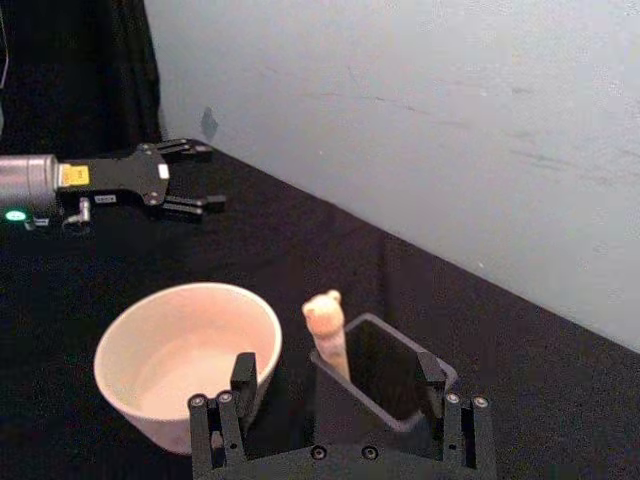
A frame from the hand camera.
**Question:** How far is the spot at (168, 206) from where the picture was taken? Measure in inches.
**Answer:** 14.7 inches.

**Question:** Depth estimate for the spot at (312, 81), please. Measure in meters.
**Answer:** 0.584 meters.

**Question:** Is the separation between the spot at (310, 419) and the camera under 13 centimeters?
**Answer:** No.

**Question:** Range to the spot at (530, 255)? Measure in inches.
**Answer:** 17.4 inches.

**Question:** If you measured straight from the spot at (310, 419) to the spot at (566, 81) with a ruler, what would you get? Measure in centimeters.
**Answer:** 37.8 centimeters.

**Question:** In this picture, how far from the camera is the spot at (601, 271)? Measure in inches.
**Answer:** 15.5 inches.

